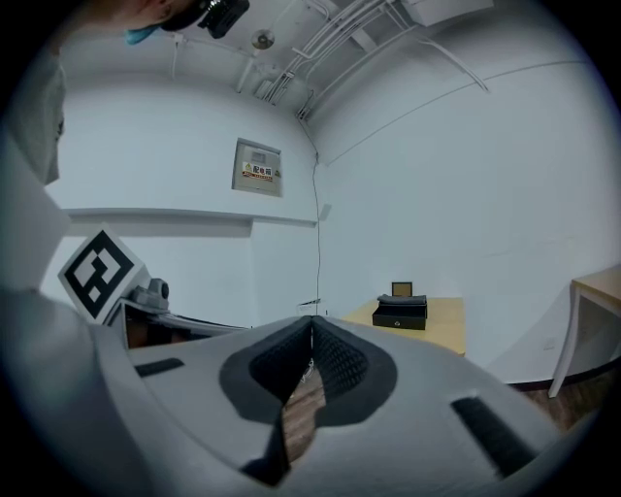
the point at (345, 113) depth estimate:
127.1 centimeters
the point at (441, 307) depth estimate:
61.7 centimeters
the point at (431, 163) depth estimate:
75.9 centimeters
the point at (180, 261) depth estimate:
84.5 centimeters
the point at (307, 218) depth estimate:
141.4 centimeters
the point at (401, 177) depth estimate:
93.7 centimeters
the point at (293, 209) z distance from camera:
133.8 centimeters
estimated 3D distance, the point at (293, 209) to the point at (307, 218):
16.6 centimeters
